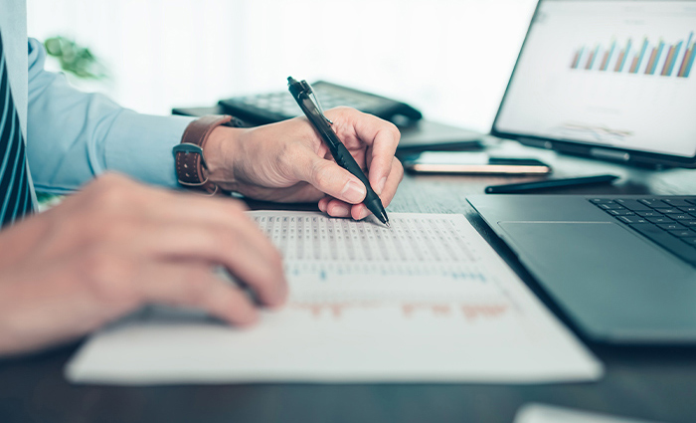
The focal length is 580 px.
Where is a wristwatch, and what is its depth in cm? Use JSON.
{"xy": [195, 151], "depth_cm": 45.4}
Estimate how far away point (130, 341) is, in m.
0.247
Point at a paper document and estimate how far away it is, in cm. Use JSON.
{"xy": [357, 315], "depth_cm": 27.0}
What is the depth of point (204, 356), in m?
0.243
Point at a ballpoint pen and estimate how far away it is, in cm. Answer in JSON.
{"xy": [333, 142], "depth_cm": 40.8}
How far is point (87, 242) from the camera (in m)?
0.241
